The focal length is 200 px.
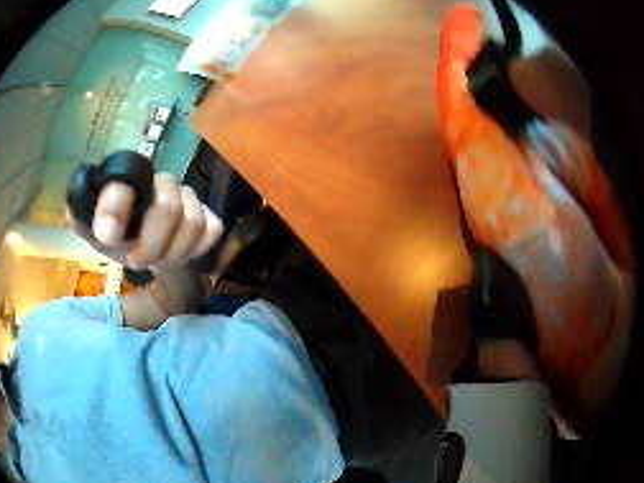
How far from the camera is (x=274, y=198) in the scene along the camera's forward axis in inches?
5.78

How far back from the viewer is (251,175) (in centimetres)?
17.2

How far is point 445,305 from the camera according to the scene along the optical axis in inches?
2.87

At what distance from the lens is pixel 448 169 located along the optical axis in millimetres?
84

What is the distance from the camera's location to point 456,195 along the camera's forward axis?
0.080 meters
